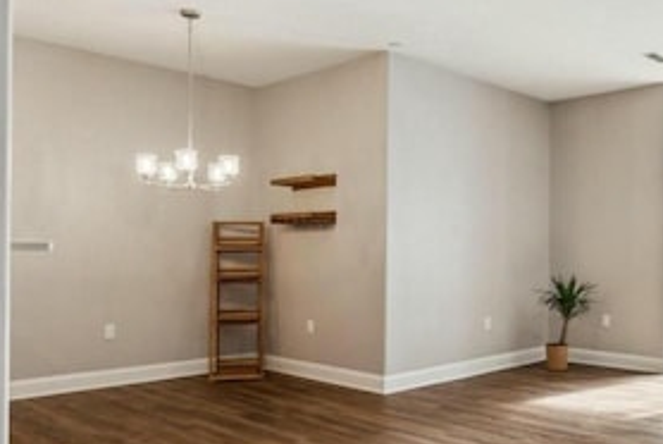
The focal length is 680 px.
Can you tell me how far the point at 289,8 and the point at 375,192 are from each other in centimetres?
158

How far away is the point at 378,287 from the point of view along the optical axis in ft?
17.9

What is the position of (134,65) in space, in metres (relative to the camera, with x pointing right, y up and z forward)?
(-1.63, 1.32, 6.22)

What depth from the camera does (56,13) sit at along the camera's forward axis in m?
5.05

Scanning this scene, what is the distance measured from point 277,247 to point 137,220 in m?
1.24

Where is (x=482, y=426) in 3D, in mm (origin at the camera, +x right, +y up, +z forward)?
(1002, -1340, 4278)

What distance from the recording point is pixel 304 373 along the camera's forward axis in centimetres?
613

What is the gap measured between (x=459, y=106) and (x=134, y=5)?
279 cm

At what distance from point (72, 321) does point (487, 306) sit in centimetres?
355

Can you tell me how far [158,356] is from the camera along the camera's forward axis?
20.3 ft

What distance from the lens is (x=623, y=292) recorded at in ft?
20.5

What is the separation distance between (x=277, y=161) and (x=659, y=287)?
3803mm

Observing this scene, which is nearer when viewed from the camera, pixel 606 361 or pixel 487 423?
pixel 487 423

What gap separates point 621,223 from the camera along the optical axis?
634 centimetres

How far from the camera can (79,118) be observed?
5.89 metres

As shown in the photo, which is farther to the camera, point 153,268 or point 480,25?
point 153,268

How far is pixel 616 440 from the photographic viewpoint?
3.83 metres

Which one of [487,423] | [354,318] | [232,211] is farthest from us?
[232,211]

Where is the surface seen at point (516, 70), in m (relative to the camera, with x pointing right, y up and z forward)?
(1.67, 1.35, 5.94)

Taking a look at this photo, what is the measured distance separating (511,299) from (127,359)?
11.6ft

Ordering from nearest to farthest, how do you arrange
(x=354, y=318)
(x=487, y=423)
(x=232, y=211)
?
1. (x=487, y=423)
2. (x=354, y=318)
3. (x=232, y=211)

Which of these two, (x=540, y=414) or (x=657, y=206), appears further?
(x=657, y=206)

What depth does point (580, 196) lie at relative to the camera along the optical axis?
6.74m
